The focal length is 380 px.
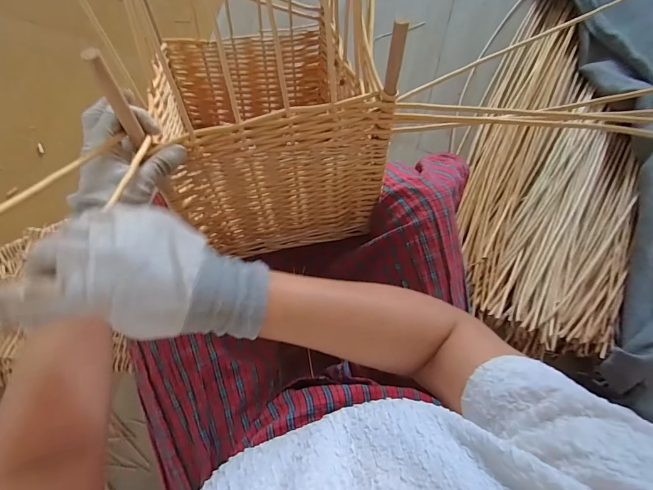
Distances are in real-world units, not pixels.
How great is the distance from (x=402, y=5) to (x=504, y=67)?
327 mm

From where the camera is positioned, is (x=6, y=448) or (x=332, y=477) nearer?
(x=332, y=477)

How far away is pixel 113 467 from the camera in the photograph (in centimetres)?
82.2

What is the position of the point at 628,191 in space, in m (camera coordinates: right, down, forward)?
(0.742, -0.132, 0.914)

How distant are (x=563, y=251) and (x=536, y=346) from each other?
0.784 feet

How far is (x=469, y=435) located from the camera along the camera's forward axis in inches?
10.05

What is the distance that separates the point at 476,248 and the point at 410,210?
1.581ft

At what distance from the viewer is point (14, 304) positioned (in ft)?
0.719

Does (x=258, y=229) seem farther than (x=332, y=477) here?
Yes

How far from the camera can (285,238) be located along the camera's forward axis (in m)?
0.620

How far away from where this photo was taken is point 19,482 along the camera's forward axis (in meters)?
0.284

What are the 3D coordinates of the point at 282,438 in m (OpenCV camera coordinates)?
(-0.035, 0.154, 0.301)

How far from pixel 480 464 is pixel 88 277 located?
272mm

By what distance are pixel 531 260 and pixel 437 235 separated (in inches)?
21.19

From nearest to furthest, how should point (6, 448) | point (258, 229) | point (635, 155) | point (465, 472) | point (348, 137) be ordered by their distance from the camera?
point (465, 472) → point (6, 448) → point (348, 137) → point (258, 229) → point (635, 155)

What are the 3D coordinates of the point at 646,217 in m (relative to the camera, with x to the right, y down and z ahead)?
(0.754, -0.067, 0.879)

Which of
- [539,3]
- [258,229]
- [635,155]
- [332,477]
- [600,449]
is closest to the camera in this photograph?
[600,449]

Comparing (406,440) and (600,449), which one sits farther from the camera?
(406,440)

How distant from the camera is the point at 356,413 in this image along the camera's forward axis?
0.306 metres

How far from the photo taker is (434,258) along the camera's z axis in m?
0.513

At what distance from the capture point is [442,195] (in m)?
0.520

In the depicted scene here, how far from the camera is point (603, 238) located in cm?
90.7

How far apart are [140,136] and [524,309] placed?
848 mm
